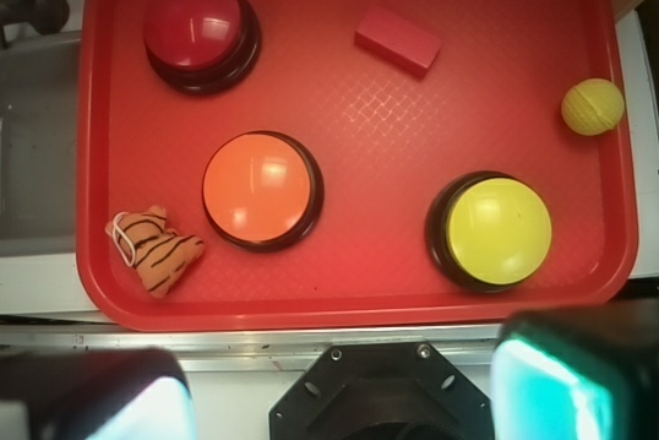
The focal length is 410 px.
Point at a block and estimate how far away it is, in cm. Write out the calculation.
Position in the image: (397, 39)
Endpoints: (360, 20), (432, 59)
Size in pixels = √((432 - 360)² + (59 - 20)²) = 82 px
Physical size ≈ 6.1 cm
Distance from the camera = focal length · physical size / size in pixels = 410 · 6.1 / 82 = 30.5 cm
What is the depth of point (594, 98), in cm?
27.2
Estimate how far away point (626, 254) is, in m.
0.288
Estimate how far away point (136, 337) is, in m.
0.289
